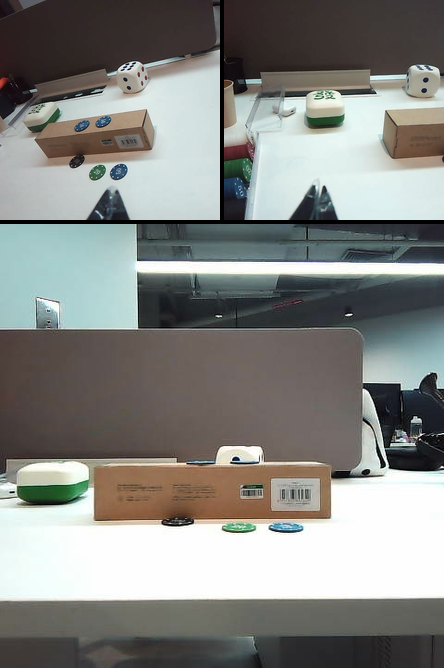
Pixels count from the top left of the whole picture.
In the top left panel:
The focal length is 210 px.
The left/right gap between the gripper fingers and the rectangular box at (92, 135) measures 86 mm left.
With respect to the gripper tips, the lateral displacement of the green chip at (97, 172) is 71 mm left.
In the pointing direction, the distance still to close between the jaws and the blue chip at (119, 171) is 244 mm.
